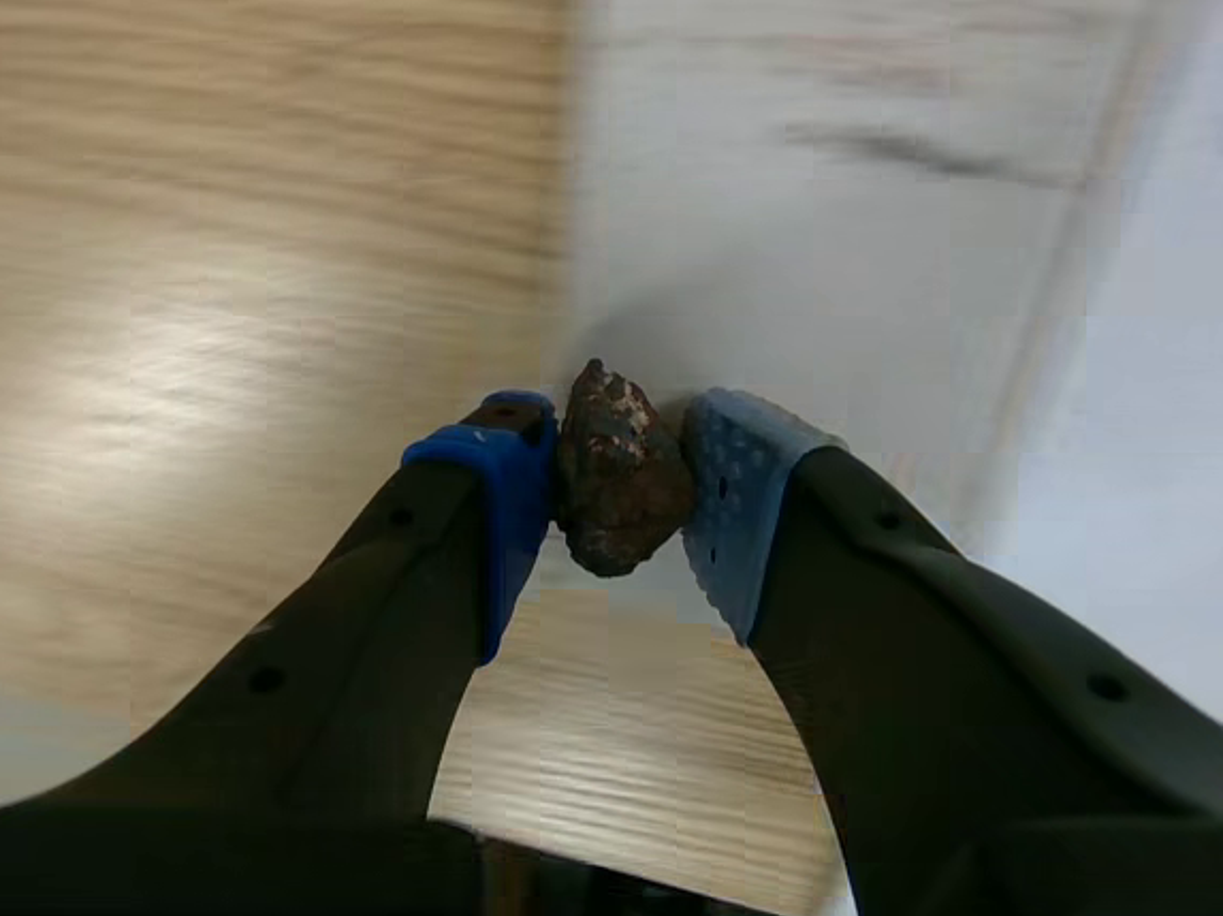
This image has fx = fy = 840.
How wide should I open the fingers to get around the brown mineral at pixel (615, 470) (cm)? Roughly is fine. Reply in plain English.

Roughly 2 cm.

As seen in the photo, which lies farther from the camera: the streak plate at pixel (797, 270) or the brown mineral at pixel (615, 470)? Reply in plain English.

The brown mineral, I'd say.

